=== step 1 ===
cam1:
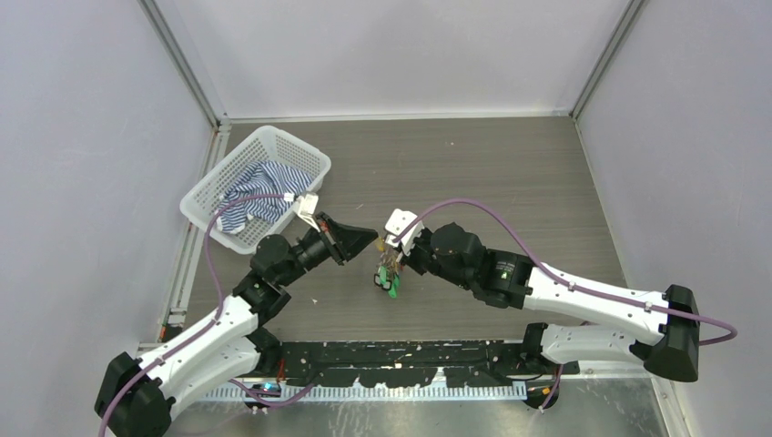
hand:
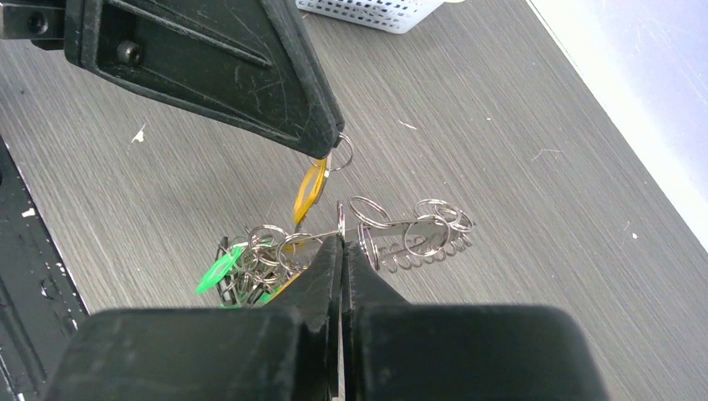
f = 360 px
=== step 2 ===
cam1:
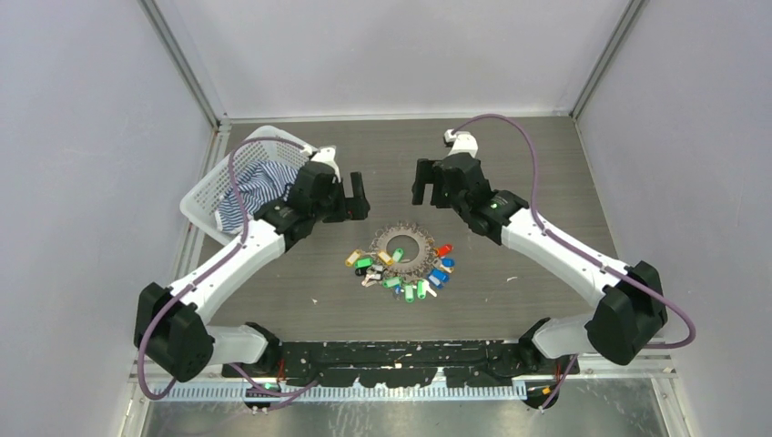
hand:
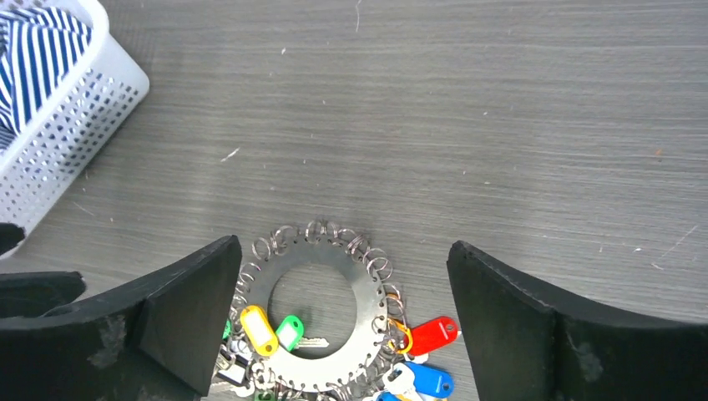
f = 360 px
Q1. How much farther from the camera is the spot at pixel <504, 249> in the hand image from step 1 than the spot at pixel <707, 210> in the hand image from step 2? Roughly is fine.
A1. 15cm

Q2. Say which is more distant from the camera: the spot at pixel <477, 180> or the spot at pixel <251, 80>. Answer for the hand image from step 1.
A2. The spot at pixel <477, 180>

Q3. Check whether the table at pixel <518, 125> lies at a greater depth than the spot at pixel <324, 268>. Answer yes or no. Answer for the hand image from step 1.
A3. Yes

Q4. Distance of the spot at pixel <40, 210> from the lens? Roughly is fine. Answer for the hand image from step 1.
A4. 31cm

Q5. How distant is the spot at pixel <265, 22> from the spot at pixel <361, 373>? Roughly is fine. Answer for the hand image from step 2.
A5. 37cm

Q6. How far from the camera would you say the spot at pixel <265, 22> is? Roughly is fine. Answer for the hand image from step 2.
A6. 39cm

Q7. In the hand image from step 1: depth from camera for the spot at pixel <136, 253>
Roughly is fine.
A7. 32cm

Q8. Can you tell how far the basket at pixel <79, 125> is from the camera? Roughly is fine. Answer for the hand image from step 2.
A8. 35cm

